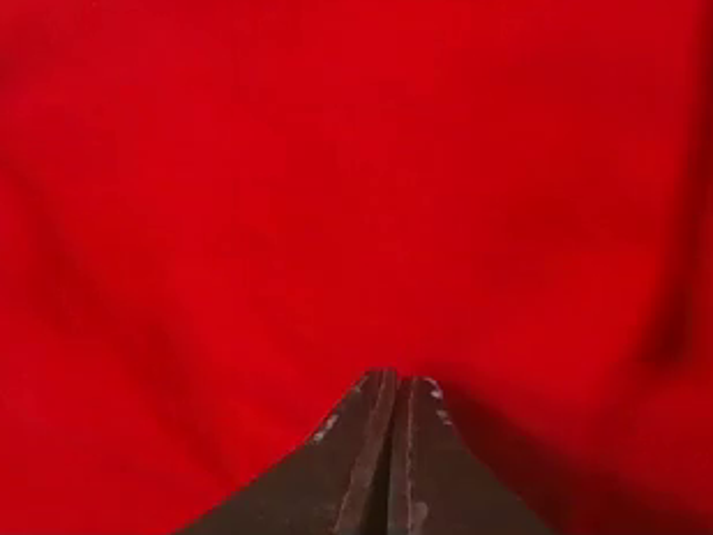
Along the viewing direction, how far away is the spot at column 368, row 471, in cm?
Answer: 10.4 cm, roughly.
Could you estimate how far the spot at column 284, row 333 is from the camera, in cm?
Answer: The spot at column 284, row 333 sits about 17.3 cm away.
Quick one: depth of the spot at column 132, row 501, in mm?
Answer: Somewhere near 201 mm.
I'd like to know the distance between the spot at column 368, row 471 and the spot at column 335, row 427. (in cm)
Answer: Around 1.3 cm, point to point.
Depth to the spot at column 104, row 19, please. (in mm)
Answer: Roughly 210 mm.
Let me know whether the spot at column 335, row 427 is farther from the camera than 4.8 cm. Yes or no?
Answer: yes
